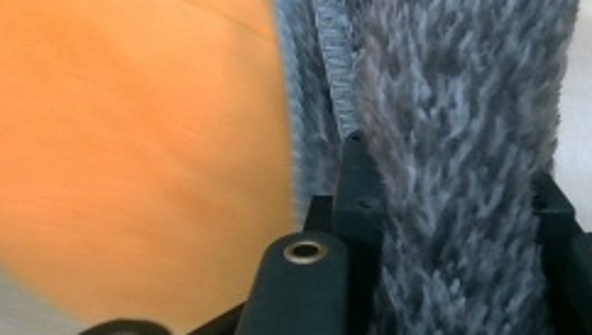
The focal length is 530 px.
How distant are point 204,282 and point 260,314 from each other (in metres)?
0.07

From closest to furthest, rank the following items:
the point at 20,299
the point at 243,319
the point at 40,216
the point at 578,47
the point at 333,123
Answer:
the point at 243,319, the point at 333,123, the point at 40,216, the point at 578,47, the point at 20,299

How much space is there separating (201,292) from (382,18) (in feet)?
0.26

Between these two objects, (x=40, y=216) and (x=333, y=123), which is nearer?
(x=333, y=123)

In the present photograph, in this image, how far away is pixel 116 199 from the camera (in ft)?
0.39

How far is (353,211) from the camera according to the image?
0.08 m

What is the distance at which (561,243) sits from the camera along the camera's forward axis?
74 millimetres

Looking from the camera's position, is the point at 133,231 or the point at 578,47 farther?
the point at 578,47

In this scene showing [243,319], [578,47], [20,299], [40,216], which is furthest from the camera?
[20,299]

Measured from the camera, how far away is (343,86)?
0.315 ft

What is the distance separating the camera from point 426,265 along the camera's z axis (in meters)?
0.07

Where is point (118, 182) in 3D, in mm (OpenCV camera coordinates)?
(-36, 3, 119)

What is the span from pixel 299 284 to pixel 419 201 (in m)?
0.02

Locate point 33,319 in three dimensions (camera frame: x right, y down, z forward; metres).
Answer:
(-0.097, 0.056, 0.222)

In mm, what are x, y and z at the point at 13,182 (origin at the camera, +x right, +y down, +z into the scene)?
(-67, 3, 141)

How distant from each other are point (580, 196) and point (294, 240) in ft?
0.45

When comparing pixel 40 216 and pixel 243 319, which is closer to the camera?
pixel 243 319

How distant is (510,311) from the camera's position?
6.7 centimetres

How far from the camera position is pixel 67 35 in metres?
0.12

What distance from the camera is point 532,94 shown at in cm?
6.9

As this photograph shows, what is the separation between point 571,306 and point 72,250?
0.10 m

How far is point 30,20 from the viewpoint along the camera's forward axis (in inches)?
5.45
